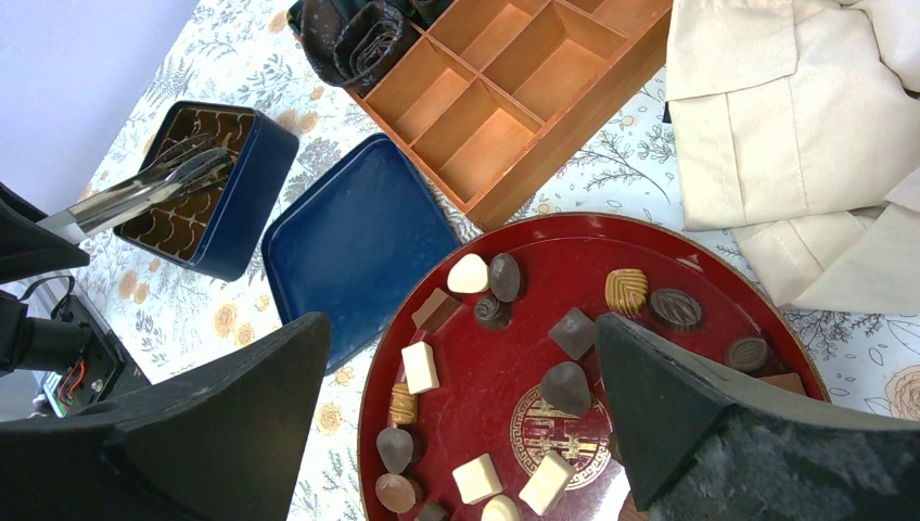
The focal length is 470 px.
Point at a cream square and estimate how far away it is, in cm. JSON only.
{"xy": [474, 474], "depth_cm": 31.7}
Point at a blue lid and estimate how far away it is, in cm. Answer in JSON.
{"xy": [359, 238], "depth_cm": 45.0}
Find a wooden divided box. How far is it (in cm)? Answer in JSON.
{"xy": [512, 80], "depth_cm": 40.5}
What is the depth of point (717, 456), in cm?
7.8
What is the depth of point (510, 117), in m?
0.408
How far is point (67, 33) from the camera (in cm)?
69.0
